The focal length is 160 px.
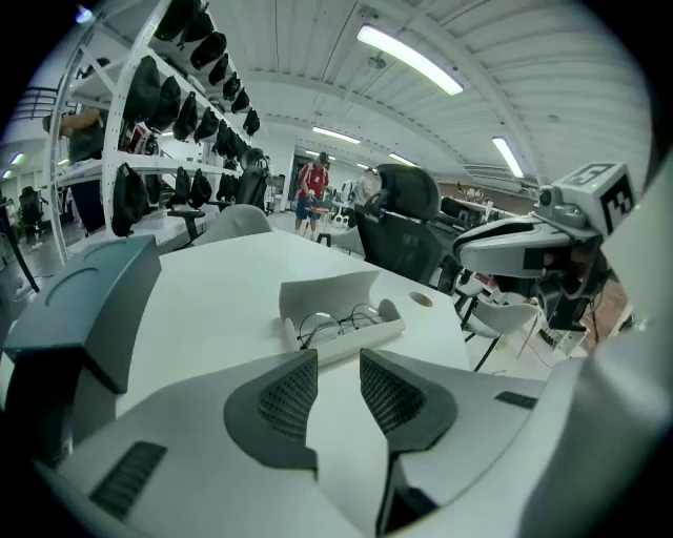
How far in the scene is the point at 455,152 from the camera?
2.880 m

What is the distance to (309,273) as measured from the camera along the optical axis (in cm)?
34.3

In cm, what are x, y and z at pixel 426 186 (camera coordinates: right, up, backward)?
(28.3, 28.3, -45.7)

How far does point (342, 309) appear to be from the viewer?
0.245 meters

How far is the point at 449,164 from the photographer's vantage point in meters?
3.414

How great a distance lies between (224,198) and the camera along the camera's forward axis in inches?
50.16

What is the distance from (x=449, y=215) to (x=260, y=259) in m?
1.273

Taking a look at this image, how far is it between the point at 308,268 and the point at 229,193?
1624mm

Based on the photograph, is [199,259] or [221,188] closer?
[199,259]

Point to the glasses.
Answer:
(333, 321)

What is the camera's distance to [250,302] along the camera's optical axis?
219mm

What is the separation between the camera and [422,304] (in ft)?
1.091

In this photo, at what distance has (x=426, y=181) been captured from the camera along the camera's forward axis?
448 millimetres

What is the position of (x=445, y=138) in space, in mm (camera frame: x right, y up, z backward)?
(2280, 2932, -2506)

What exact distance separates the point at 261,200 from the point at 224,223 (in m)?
2.442

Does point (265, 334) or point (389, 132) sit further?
point (389, 132)

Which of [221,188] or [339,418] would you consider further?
[221,188]

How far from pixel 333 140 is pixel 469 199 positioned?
4.122m
